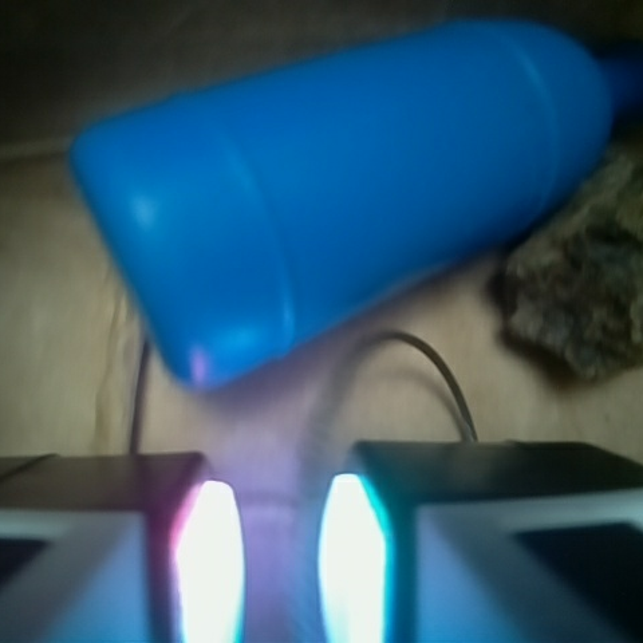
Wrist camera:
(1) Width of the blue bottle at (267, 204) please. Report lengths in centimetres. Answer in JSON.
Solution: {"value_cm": 2.9}
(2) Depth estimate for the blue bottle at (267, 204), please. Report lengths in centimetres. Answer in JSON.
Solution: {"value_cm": 4.5}
